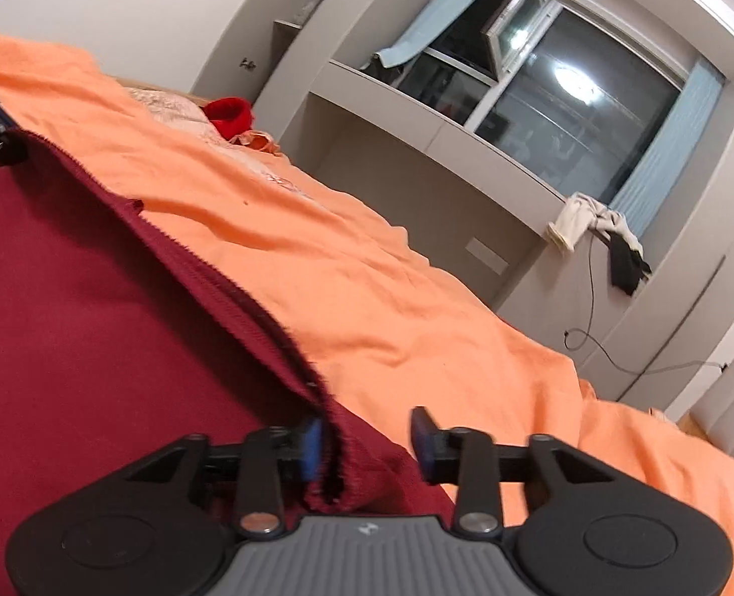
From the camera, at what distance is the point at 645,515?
4.6 cm

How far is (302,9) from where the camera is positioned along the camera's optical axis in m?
1.785

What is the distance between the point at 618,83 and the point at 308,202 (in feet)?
8.813

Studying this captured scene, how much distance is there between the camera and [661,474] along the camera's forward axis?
253 mm

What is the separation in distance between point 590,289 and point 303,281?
1549 millimetres

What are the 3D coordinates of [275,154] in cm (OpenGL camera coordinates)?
(-34.1, 54.1, -128.9)

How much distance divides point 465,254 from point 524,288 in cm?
65.3

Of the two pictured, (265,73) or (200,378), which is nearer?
(200,378)

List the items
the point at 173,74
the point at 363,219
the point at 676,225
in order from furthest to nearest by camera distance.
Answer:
the point at 173,74
the point at 676,225
the point at 363,219

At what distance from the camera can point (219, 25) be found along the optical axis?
149.7cm

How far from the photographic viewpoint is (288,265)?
299 mm

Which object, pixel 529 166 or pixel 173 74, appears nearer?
pixel 173 74

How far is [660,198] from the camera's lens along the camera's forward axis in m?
1.578

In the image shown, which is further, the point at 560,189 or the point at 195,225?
the point at 560,189

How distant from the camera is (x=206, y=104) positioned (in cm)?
107.2

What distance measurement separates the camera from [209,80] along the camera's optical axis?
5.690 feet

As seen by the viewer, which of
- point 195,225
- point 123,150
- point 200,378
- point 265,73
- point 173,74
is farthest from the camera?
point 265,73

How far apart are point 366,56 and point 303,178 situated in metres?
1.337

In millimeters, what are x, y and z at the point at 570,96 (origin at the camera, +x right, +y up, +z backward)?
(1383, 1415, -1997)

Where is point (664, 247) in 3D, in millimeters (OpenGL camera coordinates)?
(1399, 269, -1324)

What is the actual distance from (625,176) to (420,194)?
4.846ft

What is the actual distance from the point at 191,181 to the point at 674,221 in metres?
1.977

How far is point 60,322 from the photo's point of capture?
5.01 inches
